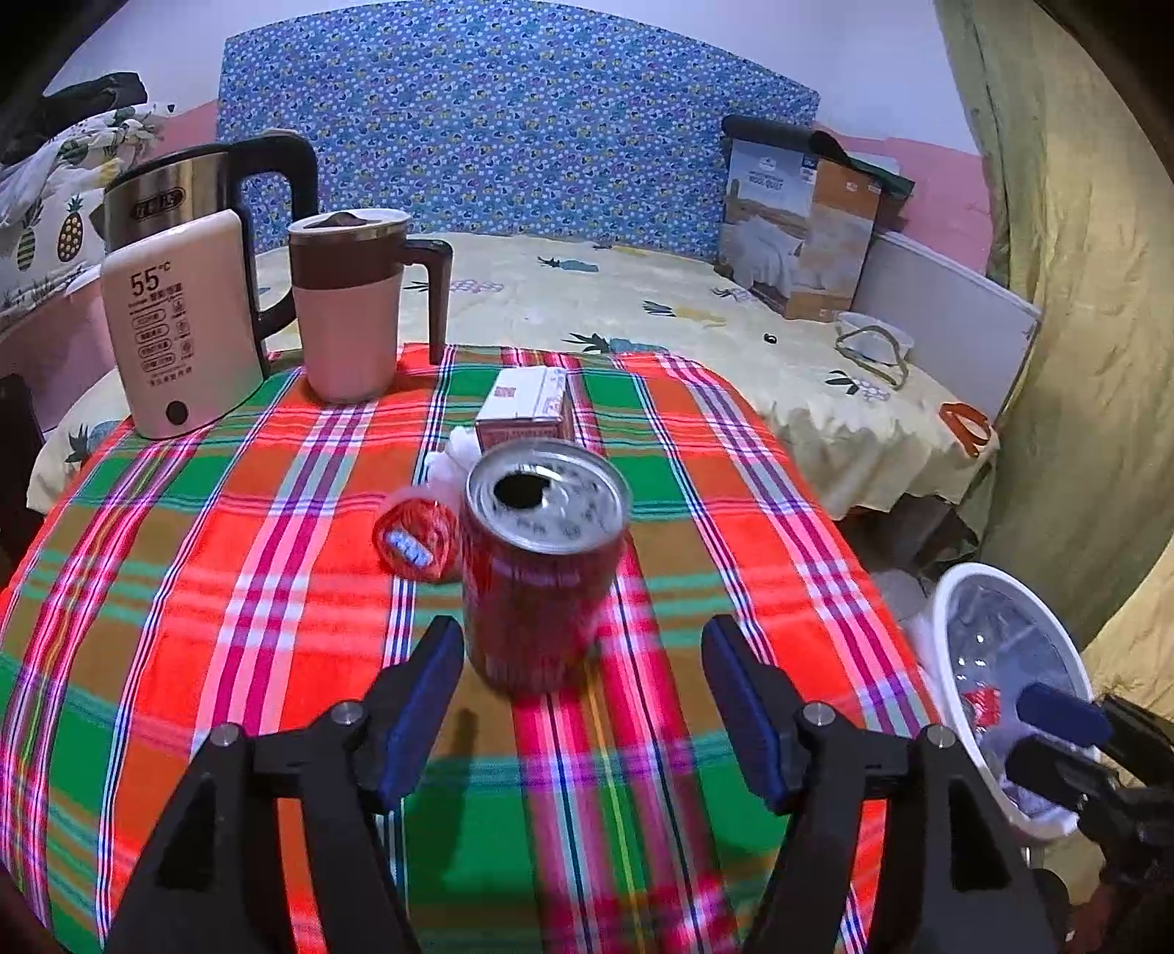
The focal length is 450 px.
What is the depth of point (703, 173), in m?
1.135
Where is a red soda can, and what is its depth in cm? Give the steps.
Position in the image: (548, 508)
Endpoints: (462, 550), (610, 584)
Size in pixels = sqrt((610 - 462)^2 + (584 - 550)^2) = 152 px
Physical size: about 4.4 cm
Depth = focal length * physical size / size in pixels = 450 * 4.4 / 152 = 13.0 cm
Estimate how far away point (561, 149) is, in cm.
102.1
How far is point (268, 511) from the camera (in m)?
0.209
